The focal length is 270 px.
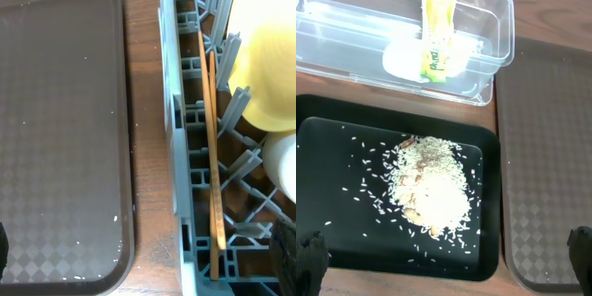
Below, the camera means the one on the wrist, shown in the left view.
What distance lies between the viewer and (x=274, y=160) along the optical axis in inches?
7.89

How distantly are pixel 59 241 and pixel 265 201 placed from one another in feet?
0.710

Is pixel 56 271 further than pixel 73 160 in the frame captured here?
No

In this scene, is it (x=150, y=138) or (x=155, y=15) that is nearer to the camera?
(x=150, y=138)

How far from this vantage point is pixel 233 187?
28.0 cm

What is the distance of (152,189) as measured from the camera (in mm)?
292

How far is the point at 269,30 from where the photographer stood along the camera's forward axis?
24.7cm

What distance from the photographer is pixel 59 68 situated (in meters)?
0.345

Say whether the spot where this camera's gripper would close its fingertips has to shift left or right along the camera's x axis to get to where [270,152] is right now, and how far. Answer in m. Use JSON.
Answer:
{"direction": "right", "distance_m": 0.103}

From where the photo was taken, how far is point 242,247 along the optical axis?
25.5cm

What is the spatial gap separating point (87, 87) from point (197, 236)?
21.8cm

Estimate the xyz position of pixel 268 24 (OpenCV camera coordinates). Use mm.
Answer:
(109, -113, 247)

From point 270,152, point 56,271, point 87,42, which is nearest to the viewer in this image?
point 270,152

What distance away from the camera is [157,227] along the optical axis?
280 mm

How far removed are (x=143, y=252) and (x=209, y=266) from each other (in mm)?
66

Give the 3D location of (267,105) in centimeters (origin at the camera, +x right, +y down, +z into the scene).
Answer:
(11.0, -3.9, 25.1)

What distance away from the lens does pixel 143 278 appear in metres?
0.268

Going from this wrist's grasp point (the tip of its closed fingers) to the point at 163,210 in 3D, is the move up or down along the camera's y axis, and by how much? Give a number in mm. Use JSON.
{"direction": "down", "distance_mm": 31}

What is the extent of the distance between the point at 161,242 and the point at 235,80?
0.186 m

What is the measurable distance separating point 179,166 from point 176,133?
1.02 inches

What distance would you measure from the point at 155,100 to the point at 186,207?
165 millimetres

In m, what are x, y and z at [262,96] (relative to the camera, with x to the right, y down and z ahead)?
(0.109, -0.049, 0.259)

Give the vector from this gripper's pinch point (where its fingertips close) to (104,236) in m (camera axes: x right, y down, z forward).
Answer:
(-0.041, 0.060, 0.186)

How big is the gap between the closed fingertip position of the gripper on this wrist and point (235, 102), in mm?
172

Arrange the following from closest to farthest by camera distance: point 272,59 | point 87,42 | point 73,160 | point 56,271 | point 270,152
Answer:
point 270,152, point 272,59, point 56,271, point 73,160, point 87,42

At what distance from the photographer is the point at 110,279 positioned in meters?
0.269

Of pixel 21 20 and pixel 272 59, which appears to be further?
pixel 21 20
